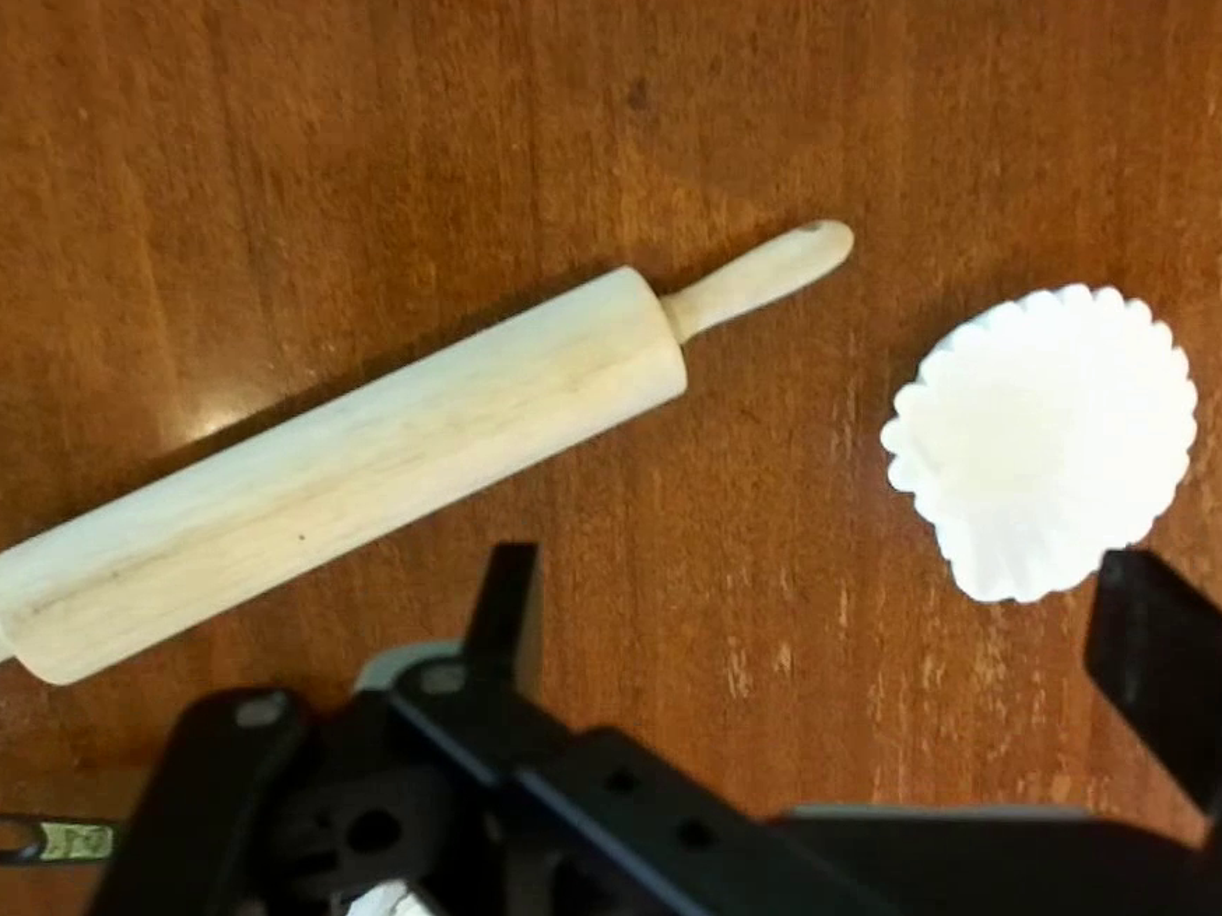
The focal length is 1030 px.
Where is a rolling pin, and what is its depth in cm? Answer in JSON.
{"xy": [337, 474], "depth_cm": 38.4}
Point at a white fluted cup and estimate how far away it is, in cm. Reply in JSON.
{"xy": [1046, 441], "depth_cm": 49.0}
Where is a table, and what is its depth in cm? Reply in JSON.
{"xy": [694, 91], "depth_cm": 42.9}
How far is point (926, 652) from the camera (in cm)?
53.1
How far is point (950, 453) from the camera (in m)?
0.473
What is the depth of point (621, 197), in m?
0.434
